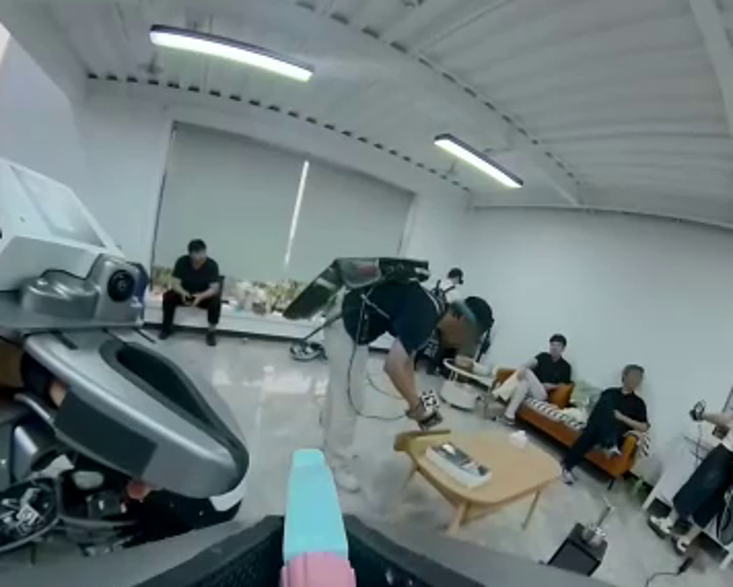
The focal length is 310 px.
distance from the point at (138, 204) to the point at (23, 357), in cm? About 396.0 cm apart.
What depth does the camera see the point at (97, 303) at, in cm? Around 12.1 cm.
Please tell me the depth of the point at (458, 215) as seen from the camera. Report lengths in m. 4.956 m, roughly.
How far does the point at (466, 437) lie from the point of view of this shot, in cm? 149.5 cm or so.
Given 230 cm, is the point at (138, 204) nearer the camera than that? No
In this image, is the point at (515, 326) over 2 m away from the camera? Yes
